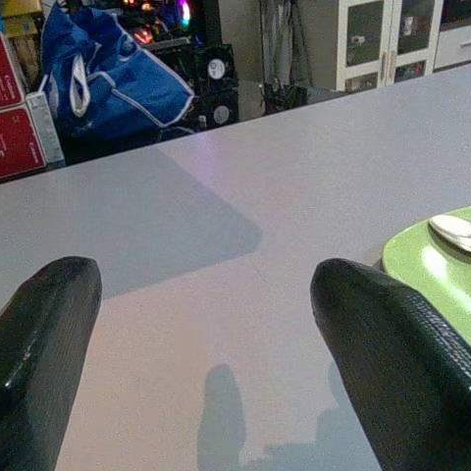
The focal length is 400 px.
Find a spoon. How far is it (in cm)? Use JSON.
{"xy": [467, 235], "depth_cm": 28.7}
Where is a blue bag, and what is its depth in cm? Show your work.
Pixel: (110, 90)
Endpoints: (43, 66), (190, 90)
Span in pixels = √((190 − 43)² + (90 − 66)²) = 149 px
Physical span ≈ 28.3 cm
Distance from the camera = focal length × physical span / span in pixels = 400 × 28.3 / 149 = 76.0 cm
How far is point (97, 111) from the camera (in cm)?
72.2
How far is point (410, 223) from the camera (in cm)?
32.6
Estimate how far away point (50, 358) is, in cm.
6.7
